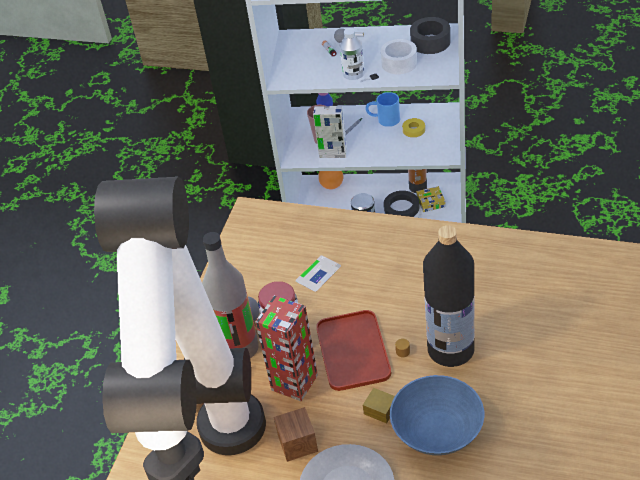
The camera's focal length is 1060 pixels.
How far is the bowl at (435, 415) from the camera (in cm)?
182.4
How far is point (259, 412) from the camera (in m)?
1.891
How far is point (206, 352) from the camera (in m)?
1.655
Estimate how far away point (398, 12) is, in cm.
425.4
